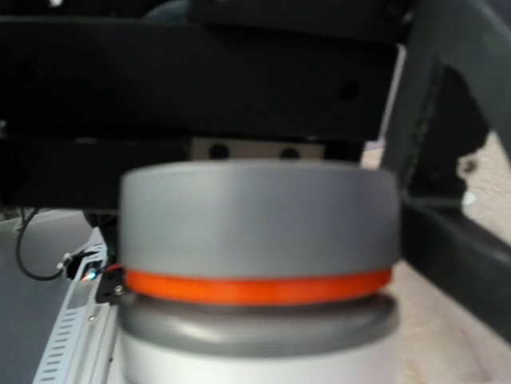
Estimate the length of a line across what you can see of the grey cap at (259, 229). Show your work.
Physical span ≈ 1.6 cm
Edge pixels: (259, 161), (259, 278)
Span in pixels = 278 - 161 = 117 px
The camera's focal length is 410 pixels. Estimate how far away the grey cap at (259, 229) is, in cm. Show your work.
Distance from the camera = focal length * physical span / span in pixels = 410 * 1.6 / 117 = 5.6 cm
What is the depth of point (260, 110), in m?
0.095
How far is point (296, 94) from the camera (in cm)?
9.4
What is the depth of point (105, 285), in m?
0.488
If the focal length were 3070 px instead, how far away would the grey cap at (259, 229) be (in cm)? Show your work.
Distance from the camera = focal length * physical span / span in pixels = 3070 * 1.6 / 117 = 42.0 cm
